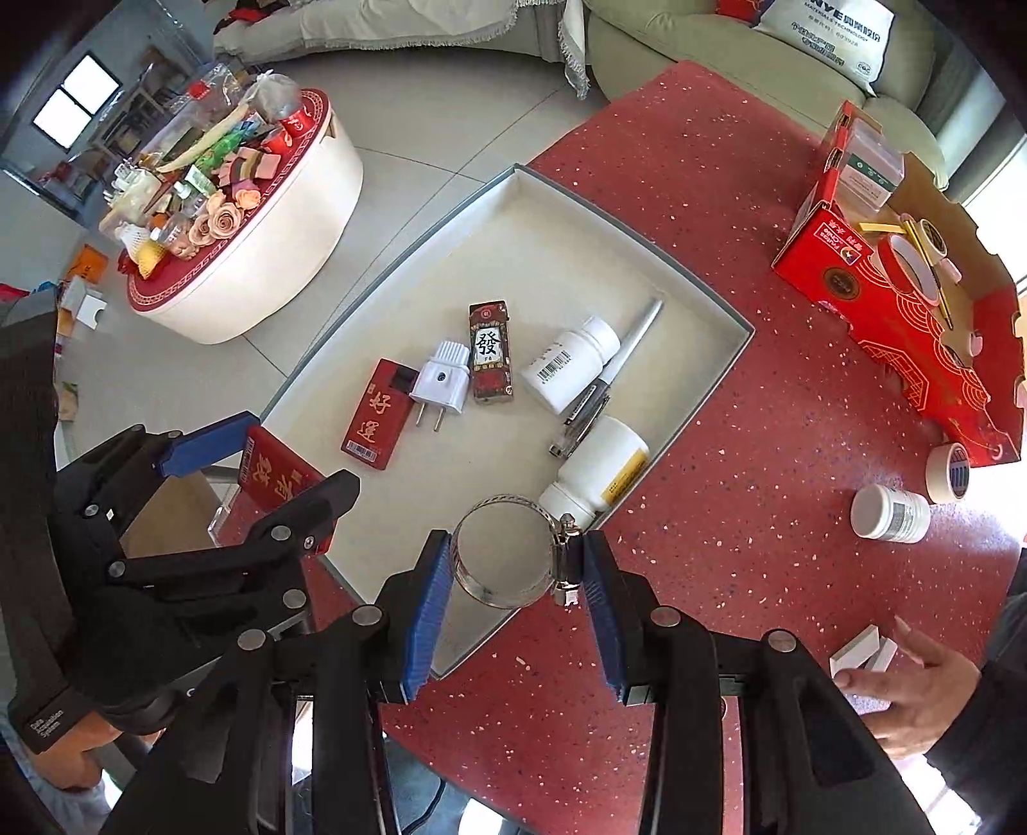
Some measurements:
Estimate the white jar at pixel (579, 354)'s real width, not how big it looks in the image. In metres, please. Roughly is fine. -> Around 0.03m, I'd say.
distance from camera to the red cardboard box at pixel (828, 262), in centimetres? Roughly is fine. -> Around 20cm.
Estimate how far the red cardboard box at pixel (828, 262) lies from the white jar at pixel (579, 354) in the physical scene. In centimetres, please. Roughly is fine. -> 20cm or so.
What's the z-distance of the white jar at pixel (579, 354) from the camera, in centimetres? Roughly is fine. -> Looks like 22cm.
